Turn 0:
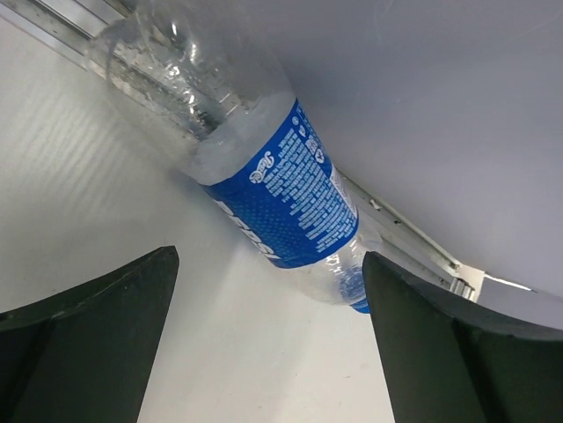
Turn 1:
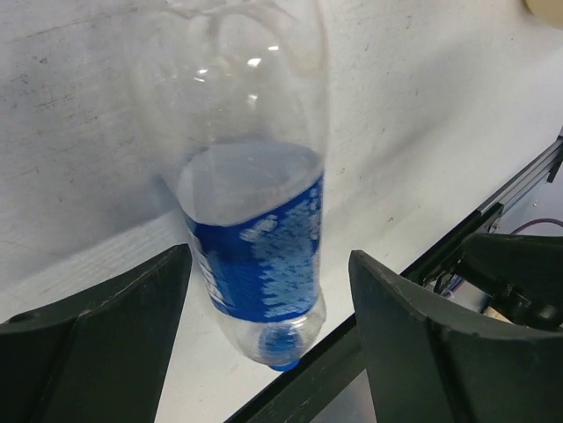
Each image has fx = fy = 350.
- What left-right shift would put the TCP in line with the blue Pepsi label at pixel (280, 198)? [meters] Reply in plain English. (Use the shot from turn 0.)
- That's 0.005 metres to the right.
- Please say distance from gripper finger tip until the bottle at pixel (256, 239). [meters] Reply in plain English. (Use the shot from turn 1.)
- My estimate: 0.015 metres.
